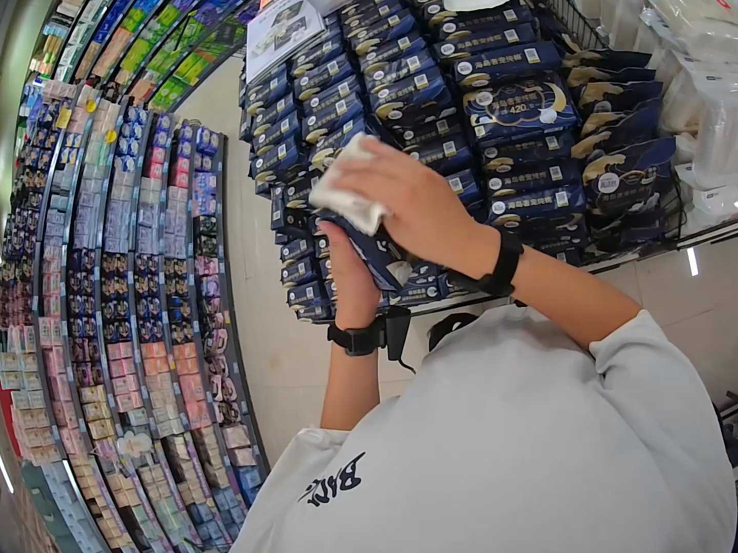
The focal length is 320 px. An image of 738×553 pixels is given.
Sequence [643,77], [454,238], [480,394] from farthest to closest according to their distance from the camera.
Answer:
1. [643,77]
2. [454,238]
3. [480,394]

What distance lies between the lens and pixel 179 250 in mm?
2158

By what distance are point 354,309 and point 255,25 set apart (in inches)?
32.61

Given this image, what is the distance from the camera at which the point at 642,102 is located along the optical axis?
0.336 metres

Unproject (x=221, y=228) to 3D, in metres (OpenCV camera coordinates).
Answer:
(-1.300, -0.417, 2.529)

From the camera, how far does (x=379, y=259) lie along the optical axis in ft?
1.125

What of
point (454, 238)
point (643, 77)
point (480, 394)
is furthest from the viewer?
point (643, 77)

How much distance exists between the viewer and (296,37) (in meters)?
0.525

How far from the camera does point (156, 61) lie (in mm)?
3048

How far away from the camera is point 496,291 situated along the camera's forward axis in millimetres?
291

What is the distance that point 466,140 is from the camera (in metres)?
0.464

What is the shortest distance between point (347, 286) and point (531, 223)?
32.7 centimetres

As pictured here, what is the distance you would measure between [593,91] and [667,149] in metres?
0.181

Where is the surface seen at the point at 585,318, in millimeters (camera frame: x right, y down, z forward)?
(228, 46, 275)

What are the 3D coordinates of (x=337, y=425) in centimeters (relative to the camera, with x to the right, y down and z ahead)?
(-4.6, 20.8, 40.6)

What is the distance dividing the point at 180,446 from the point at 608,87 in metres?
2.775

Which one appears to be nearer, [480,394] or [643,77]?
[480,394]

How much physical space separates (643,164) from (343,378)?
0.608 meters

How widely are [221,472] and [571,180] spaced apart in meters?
2.785

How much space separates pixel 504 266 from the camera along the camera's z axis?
0.278m

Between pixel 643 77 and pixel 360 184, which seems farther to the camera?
pixel 643 77

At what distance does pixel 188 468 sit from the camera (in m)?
1.721

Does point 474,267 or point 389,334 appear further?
point 389,334
